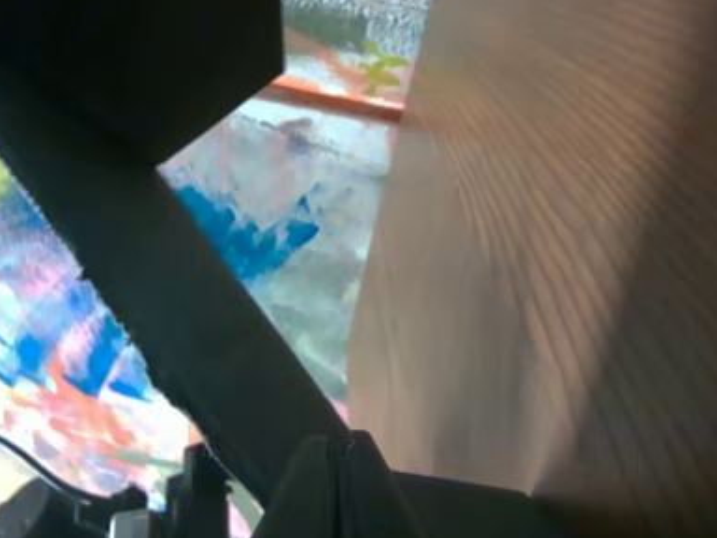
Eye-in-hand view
The spot at pixel <385, 146> sits 94.1 cm from the camera.
Measured from the camera, the farther of the spot at pixel <553, 129> and the spot at pixel <622, 19> is the spot at pixel <553, 129>.
Taking depth into account, the spot at pixel <639, 277> and the spot at pixel <370, 296> are 66.5 cm apart.
By my estimate, the spot at pixel <594, 363> is 26.7 cm from the camera.
From the viewpoint of this photo, the spot at pixel <639, 277> is 24.4 cm away.
From the lens, the spot at pixel <630, 415> is about 23.6 cm away.
